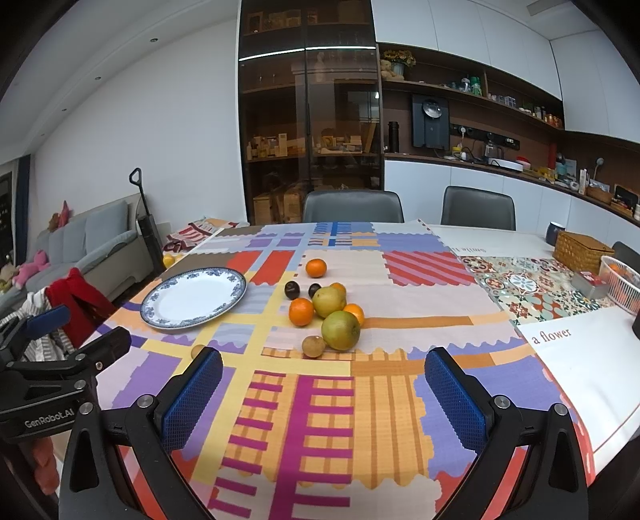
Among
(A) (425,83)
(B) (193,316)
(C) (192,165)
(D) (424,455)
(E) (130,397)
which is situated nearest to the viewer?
(D) (424,455)

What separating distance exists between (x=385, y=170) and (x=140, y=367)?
1.301 metres

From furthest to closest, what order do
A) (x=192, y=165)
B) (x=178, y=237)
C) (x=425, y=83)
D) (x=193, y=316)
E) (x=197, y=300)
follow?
(x=192, y=165) → (x=178, y=237) → (x=425, y=83) → (x=197, y=300) → (x=193, y=316)

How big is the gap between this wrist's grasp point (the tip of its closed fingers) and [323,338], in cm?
17.4

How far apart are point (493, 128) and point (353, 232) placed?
1665 mm

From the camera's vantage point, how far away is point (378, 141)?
4.041ft

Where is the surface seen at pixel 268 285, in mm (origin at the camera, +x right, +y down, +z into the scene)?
(-105, 19, 460)

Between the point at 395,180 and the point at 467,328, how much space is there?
1.087 meters

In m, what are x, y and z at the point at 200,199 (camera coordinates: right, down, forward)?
(-0.993, -0.616, 1.735)

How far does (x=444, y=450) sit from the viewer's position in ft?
0.549

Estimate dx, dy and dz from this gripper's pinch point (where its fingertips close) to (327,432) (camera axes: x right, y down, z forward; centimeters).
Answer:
(0.2, 11.2, 7.3)

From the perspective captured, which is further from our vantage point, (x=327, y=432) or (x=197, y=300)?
(x=197, y=300)

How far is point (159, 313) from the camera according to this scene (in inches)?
14.50

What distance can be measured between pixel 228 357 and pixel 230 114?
1.810 metres

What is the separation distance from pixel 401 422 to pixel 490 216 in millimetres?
1020

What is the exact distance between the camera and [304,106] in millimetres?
1189

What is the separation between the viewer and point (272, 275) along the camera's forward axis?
1.634 ft

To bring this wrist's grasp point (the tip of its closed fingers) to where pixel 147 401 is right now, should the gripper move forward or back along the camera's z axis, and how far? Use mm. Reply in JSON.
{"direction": "back", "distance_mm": 69}

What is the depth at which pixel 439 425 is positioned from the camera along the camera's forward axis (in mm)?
194

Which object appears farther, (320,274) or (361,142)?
(361,142)

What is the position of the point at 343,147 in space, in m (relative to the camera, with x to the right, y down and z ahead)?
(0.120, -0.783, 1.359)

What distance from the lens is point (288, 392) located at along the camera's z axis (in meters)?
0.247

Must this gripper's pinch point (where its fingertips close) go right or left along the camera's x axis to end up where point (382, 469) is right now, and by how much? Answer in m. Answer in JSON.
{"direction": "right", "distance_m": 0.050}

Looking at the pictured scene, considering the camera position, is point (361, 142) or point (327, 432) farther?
point (361, 142)

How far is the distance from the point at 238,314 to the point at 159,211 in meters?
2.038

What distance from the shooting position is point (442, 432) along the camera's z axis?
18.6 cm

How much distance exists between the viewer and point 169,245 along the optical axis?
1397 millimetres
